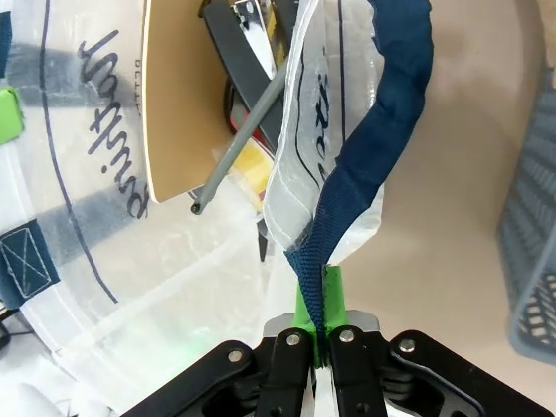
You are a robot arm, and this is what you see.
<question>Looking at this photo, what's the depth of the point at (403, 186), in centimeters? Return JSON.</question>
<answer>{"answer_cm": 30.1}</answer>
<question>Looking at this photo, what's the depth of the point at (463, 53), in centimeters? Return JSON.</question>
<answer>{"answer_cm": 25.6}</answer>
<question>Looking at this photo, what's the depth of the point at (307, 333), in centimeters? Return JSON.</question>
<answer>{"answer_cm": 10.7}</answer>
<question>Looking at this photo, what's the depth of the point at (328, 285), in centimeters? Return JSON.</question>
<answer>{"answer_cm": 13.4}</answer>
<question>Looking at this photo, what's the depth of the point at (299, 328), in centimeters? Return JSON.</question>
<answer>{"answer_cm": 10.9}</answer>
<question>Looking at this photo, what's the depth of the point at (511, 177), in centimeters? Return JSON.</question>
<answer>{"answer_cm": 26.2}</answer>
